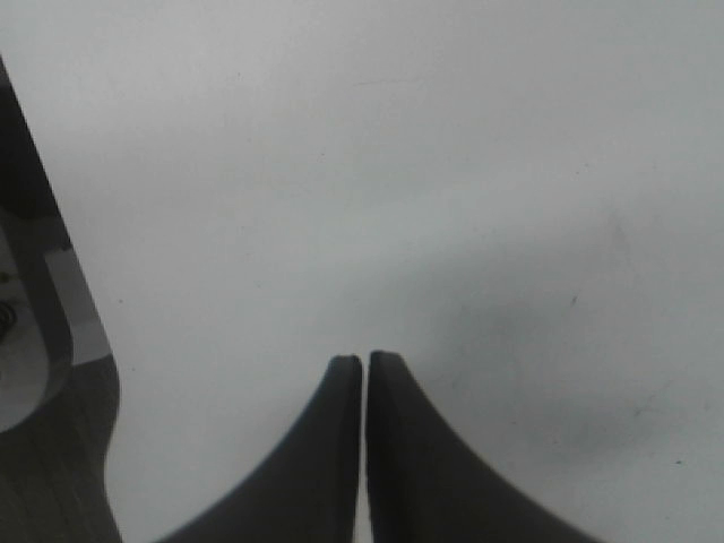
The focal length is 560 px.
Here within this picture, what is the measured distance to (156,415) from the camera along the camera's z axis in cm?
25.4

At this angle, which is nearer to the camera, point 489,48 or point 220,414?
point 489,48

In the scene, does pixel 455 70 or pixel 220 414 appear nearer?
pixel 455 70

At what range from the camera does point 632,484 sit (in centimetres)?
26.2

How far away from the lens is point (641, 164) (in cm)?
24.0

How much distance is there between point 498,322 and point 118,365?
16.9 centimetres

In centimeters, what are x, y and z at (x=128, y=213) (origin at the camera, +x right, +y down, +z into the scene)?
(-9.9, -1.6, 24.2)

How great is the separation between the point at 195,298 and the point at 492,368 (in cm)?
13.5

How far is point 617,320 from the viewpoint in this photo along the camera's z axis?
0.250 metres

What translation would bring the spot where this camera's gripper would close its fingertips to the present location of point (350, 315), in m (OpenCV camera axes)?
(-0.005, -0.003, 0.128)

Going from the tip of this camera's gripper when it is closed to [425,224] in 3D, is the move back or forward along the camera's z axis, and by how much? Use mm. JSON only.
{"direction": "forward", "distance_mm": 122}

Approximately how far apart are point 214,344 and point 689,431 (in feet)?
0.713

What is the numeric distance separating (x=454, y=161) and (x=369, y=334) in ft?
0.274

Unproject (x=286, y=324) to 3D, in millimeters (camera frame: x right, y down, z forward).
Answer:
(-33, 33, 249)

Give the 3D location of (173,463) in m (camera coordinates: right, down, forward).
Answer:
(-0.085, 0.096, 0.257)

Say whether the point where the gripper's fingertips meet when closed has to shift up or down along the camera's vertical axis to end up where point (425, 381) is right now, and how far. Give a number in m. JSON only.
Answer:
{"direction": "down", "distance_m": 0.028}

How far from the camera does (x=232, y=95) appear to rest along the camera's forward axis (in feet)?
0.767

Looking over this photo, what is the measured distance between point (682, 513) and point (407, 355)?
14.9 centimetres

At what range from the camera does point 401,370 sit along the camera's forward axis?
0.108 m

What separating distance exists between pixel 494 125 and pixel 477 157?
15mm

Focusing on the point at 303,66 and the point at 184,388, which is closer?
the point at 303,66

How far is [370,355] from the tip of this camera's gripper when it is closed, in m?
0.127

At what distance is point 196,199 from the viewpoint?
0.788 ft

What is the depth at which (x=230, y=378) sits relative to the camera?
0.827 feet

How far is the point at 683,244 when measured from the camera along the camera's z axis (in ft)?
0.804
